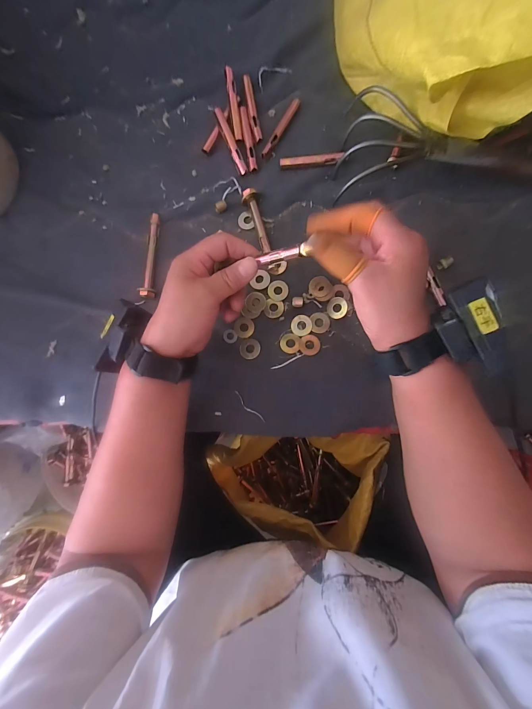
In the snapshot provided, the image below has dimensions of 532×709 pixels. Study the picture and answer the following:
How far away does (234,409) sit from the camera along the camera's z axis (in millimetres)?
332

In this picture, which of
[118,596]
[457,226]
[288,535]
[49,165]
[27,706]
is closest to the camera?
[27,706]

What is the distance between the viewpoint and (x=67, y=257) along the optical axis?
0.376 metres

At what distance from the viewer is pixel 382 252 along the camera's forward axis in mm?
212

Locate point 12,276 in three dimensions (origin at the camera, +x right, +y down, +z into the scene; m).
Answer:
(-0.319, -0.098, 0.364)

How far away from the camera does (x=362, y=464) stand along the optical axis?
1.518ft

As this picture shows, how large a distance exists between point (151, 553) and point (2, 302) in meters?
0.343

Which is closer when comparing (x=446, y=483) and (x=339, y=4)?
(x=446, y=483)

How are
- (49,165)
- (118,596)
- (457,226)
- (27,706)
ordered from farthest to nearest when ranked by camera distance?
(49,165) > (457,226) > (118,596) > (27,706)

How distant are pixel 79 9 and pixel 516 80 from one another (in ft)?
1.857

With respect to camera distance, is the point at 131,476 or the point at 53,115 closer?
the point at 131,476

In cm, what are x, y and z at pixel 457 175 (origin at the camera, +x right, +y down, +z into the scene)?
(22.6, -21.1, 33.9)

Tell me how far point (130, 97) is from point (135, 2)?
14.0cm

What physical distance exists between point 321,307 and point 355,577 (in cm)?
26.4

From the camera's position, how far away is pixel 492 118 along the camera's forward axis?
10.68 inches

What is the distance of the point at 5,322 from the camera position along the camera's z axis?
0.357 meters

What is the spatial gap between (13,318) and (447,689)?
1.730 ft

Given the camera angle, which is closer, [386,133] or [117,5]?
[386,133]

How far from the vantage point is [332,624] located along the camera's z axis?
0.218 meters

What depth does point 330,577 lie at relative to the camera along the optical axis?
25.6 cm

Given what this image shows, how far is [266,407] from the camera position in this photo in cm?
33.0

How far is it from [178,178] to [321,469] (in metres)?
0.519

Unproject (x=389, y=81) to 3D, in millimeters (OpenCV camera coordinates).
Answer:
(137, -304, 322)
